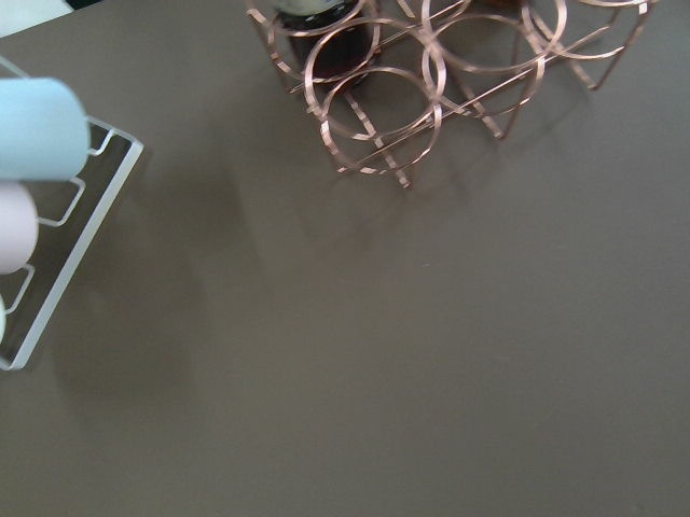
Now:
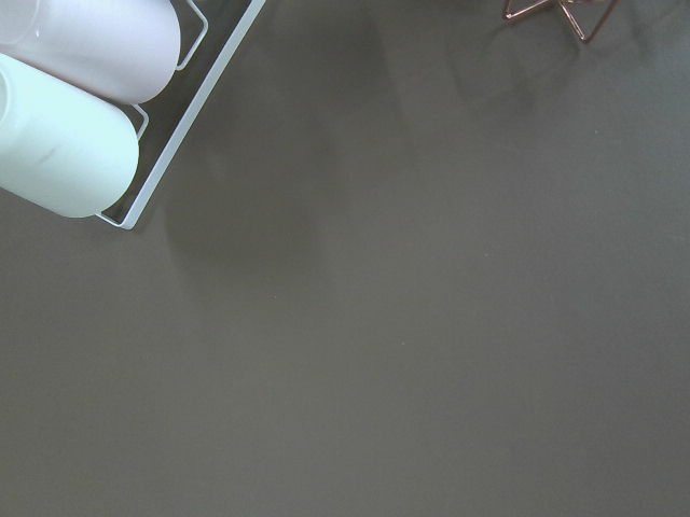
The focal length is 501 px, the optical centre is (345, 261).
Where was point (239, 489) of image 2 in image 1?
out of view
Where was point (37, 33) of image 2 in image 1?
out of view
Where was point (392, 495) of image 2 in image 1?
out of view
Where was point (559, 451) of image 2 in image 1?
out of view
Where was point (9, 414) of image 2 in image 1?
out of view
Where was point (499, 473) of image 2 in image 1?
out of view
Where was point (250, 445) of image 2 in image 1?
out of view
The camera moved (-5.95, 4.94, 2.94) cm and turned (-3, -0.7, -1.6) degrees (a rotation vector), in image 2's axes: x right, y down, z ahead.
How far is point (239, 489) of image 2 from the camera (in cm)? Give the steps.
Match in image 1: out of view, so can't triangulate
Depth by eye ≈ 36.4 cm
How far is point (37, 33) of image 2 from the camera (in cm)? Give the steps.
Match in image 1: out of view, so can't triangulate
Depth by eye ≈ 24.8 cm
